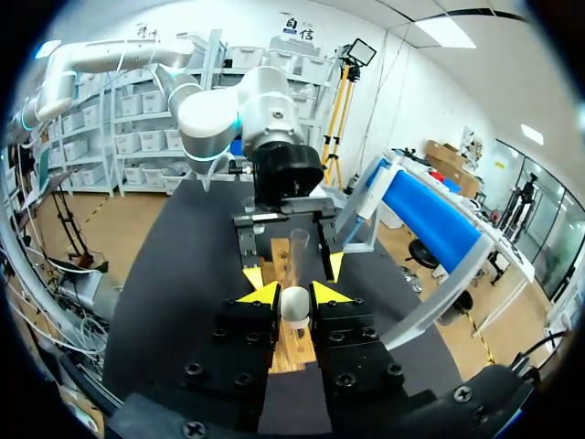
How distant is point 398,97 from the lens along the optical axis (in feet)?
7.013

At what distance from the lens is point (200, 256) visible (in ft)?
1.328

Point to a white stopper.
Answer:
(294, 306)

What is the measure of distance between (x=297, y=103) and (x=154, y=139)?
1477 mm

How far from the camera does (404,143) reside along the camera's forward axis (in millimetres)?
2562

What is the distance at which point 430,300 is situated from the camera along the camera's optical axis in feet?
0.630

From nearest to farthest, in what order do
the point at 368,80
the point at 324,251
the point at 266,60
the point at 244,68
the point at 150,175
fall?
the point at 324,251 < the point at 244,68 < the point at 266,60 < the point at 150,175 < the point at 368,80

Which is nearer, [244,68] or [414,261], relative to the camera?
[244,68]

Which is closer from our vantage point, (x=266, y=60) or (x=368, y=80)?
(x=266, y=60)

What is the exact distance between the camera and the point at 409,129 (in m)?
2.441

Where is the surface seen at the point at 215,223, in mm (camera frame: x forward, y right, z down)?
(515, -231, 28)

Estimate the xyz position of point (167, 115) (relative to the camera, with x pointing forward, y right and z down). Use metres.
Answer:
(1.392, -1.256, -0.958)

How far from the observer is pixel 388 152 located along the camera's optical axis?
223.4cm

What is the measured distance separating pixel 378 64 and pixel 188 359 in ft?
10.025

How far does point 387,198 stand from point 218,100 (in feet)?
1.131

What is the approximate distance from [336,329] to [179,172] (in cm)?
224.8

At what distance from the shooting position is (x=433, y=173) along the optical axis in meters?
1.741

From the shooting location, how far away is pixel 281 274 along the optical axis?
30.6 centimetres
